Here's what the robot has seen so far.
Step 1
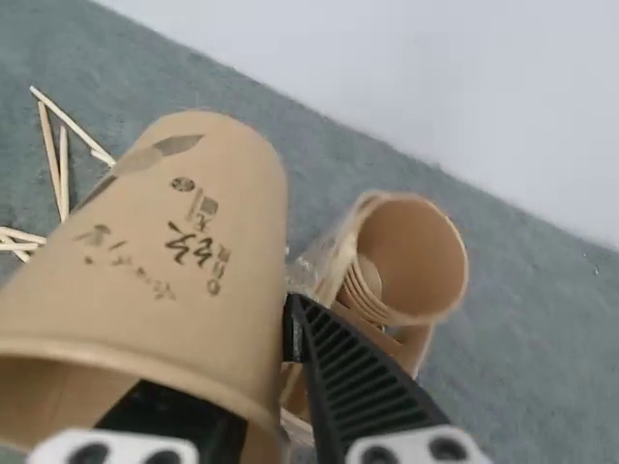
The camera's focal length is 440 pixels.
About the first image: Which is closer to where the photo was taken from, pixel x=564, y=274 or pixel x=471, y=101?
Pixel x=471, y=101.
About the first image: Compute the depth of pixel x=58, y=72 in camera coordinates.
Approx. 18.1 inches.
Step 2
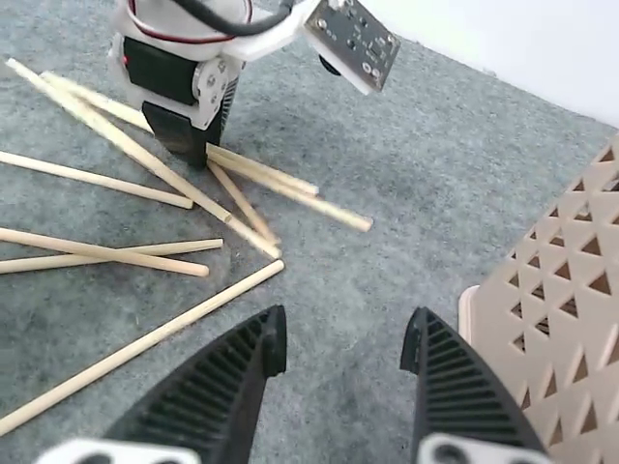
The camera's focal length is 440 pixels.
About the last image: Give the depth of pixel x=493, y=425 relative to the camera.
Approx. 3.3 inches.
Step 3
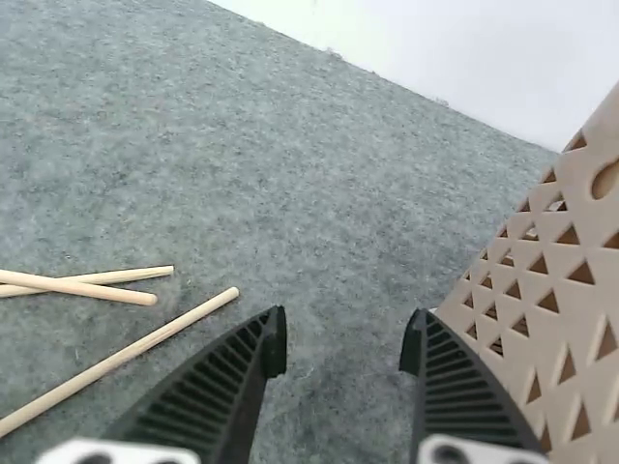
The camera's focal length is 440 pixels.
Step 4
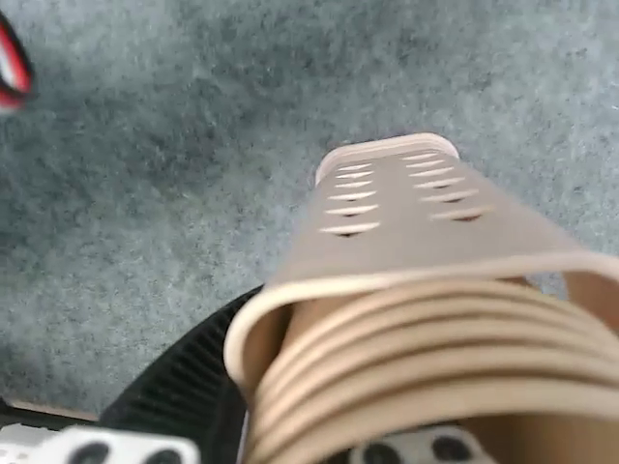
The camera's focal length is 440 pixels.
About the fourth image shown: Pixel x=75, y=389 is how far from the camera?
Approx. 10.0 inches.
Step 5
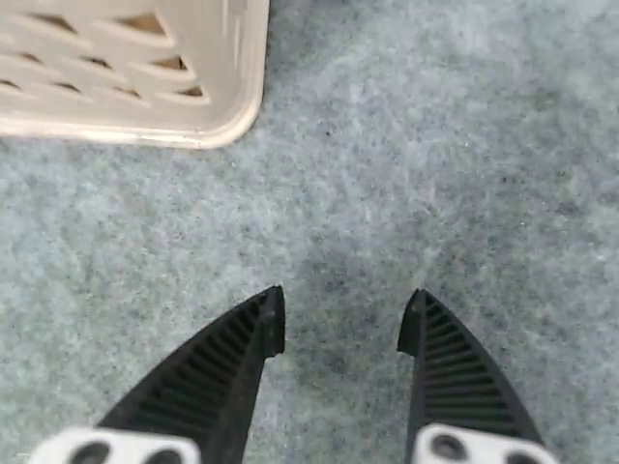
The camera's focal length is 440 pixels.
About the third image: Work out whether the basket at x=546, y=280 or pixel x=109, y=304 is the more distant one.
Pixel x=109, y=304.
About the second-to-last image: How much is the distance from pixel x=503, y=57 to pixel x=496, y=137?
Approx. 1.5 inches.
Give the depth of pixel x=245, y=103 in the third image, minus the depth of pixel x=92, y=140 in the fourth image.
2.5 inches.
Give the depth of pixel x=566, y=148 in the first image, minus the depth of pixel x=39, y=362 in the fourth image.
8.8 inches.
